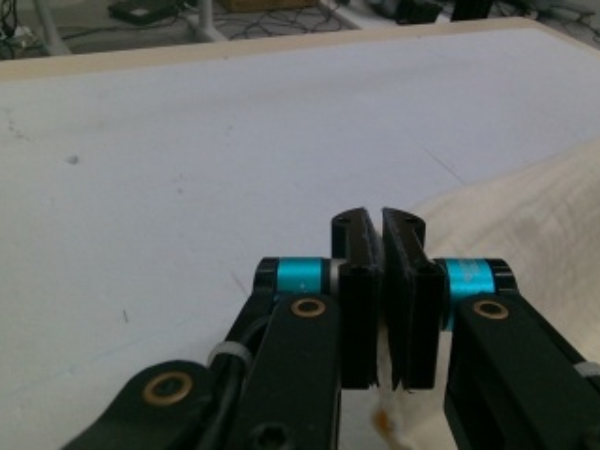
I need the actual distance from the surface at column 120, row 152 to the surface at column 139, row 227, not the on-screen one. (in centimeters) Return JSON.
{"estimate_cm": 5.8}
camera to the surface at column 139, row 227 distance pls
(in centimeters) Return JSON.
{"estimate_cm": 18.8}
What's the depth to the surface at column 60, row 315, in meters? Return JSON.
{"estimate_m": 0.155}
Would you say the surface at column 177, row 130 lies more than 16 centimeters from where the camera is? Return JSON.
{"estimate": true}
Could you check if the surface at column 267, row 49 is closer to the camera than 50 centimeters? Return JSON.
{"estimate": true}
